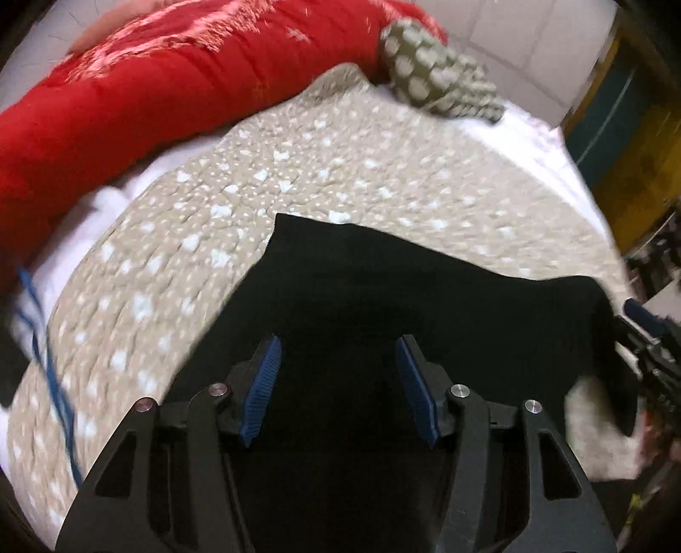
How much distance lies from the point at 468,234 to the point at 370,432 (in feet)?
0.663

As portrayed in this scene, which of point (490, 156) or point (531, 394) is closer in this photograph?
point (531, 394)

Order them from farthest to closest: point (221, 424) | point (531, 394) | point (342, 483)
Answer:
point (531, 394)
point (342, 483)
point (221, 424)

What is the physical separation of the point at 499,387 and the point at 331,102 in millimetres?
406

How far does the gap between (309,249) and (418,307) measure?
8.4 centimetres

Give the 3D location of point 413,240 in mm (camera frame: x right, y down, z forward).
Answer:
(65, -32, 215)

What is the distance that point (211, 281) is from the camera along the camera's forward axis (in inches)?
6.05

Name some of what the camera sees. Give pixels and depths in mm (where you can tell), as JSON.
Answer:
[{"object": "beige spotted quilt", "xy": [221, 200], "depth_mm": 190}, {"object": "green-grey patterned cushion", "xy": [434, 81], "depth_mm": 338}, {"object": "red blanket", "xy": [141, 89]}, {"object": "black pants", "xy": [383, 289], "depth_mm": 170}, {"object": "blue cord", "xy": [51, 377]}]

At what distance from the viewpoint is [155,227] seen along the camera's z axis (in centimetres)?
15.7

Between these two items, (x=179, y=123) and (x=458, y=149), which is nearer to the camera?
(x=179, y=123)

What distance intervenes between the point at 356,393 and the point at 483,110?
682mm

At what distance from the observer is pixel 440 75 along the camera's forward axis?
0.335 meters

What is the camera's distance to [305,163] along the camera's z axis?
24.1cm

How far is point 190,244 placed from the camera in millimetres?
161

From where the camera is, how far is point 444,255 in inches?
7.87

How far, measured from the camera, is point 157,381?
119 millimetres

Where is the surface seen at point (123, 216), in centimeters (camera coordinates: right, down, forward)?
(-16.9, -5.0, 15.2)

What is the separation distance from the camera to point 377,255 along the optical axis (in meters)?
0.188
